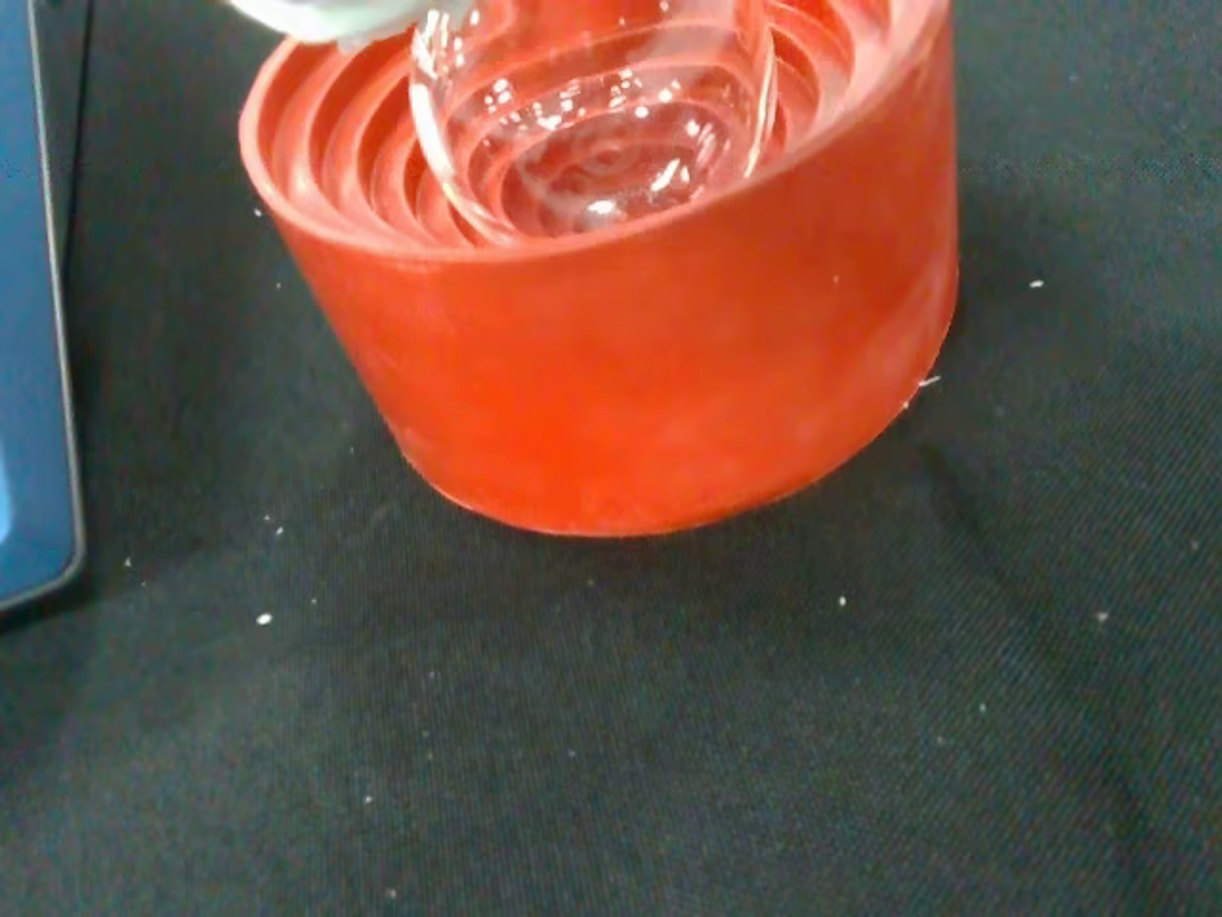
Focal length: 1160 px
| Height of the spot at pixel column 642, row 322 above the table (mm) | 35 |
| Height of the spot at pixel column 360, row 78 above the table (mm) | 40 |
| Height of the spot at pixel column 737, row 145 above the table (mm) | 32 |
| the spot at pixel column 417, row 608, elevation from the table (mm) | 0 |
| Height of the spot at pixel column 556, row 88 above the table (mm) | 43 |
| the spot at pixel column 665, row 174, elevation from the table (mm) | 30 |
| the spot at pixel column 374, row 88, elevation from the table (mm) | 39 |
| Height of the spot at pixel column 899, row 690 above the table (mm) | 0 |
